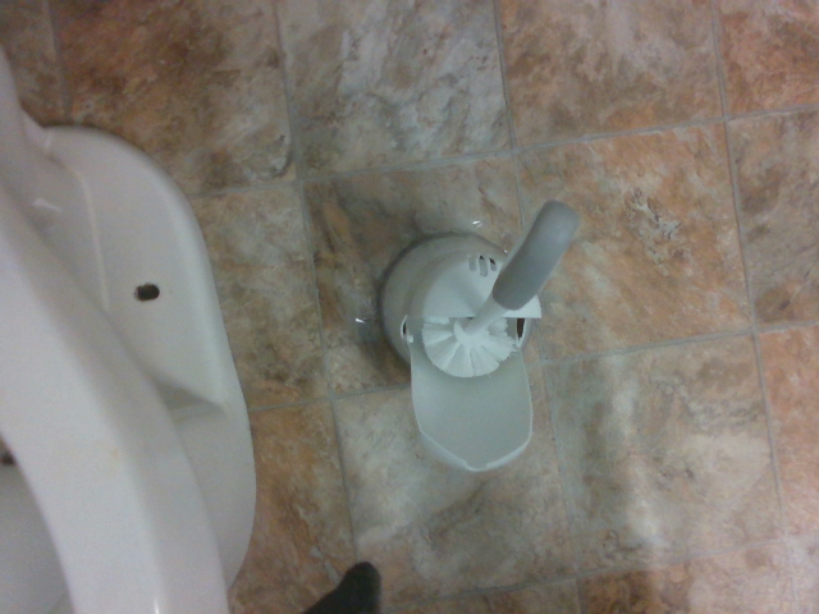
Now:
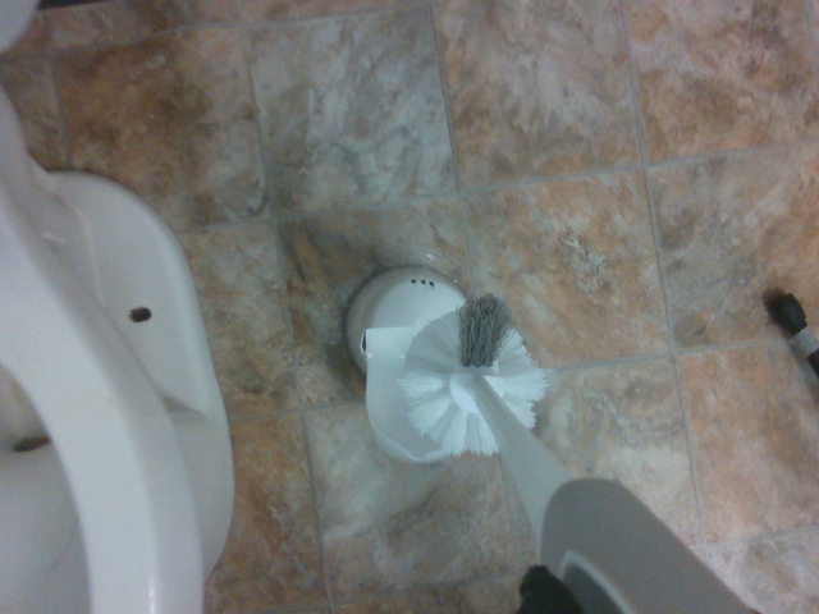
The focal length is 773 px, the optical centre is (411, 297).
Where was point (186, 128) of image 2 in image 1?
[198, 75]
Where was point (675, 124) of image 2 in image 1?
[760, 73]
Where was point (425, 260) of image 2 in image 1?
[471, 227]
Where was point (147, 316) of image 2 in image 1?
[155, 294]
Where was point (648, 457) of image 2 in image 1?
[722, 449]
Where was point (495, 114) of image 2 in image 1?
[557, 60]
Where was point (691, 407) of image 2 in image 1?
[772, 393]
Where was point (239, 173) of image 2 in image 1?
[260, 127]
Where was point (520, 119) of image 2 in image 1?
[585, 66]
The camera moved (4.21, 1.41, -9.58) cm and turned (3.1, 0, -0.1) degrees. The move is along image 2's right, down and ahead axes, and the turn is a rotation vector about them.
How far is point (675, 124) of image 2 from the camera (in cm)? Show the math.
Match in image 1: (760, 73)
Lens distortion: small
Without the rotation = (760, 73) rotated by (-3.1, 0, 0.1) degrees = (755, 118)
Shift in x = 755 - 675 = 80 px
Pixels from centre = 755 - 411 = 344 px
Depth = (focal length * move right - pixels from centre * move ahead) / shift = (773 * 4.21 - 344 * (-9.58)) / 80 = (3254.33 - (-3295.52)) / 80 = 6549.85 / 80 = 81.9 cm
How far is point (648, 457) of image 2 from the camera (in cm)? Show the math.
Match in image 1: (722, 449)
Lens distortion: small
Without the rotation = (722, 449) rotated by (-3.1, 0, 0.1) degrees = (726, 494)
Shift in x = 726 - 648 = 78 px
Pixels from centre = 726 - 411 = 315 px
Depth = (focal length * move right - pixels from centre * move ahead) / shift = (773 * 4.21 - 315 * (-9.58)) / 78 = (3254.33 - (-3017.7)) / 78 = 6272.03 / 78 = 80.4 cm
